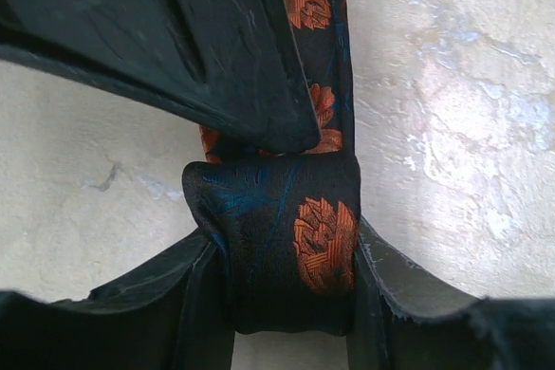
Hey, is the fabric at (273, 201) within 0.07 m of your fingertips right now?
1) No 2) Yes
2

